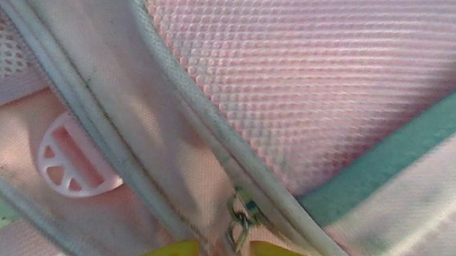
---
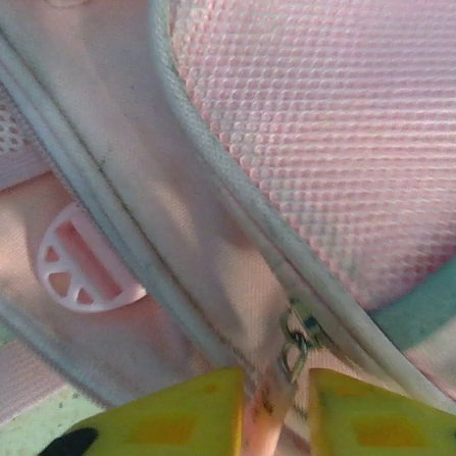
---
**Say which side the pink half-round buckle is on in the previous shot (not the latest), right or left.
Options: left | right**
left

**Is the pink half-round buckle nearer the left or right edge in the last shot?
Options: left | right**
left

